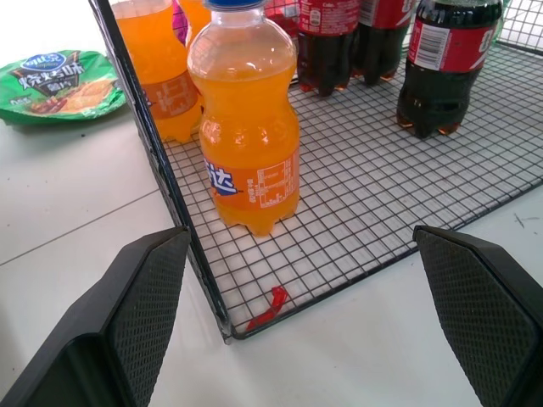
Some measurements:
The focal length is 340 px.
How far off is the surface at column 506, row 384 from whoever took this picture? Reply in plain English. -> Its depth is about 6.4 centimeters.
Guess how far the surface at column 397, row 97 is from the lens. Reply in plain English. -> I'd estimate 36.5 centimeters.
Determine whether the surface at column 193, row 370 is positioned farther from the camera than the surface at column 394, row 270. (Y/N) -> N
Has the surface at column 83, row 309 got more than 4 centimeters of space between it and the camera? (Y/N) -> Y
Q: distance between the surface at column 394, row 270 and the surface at column 265, row 342? Reply in plain English. -> My estimate is 9.4 centimeters.
What distance separates the surface at column 83, row 309 from the surface at column 114, row 381? Reply in plain English. -> 1.5 centimeters or so.
Depth reading at the surface at column 114, row 381? Reply in plain English. -> About 6.2 centimeters.
How far off is the surface at column 265, row 342 from whoever took this picture? Reply in plain English. -> Looks like 18.9 centimeters.
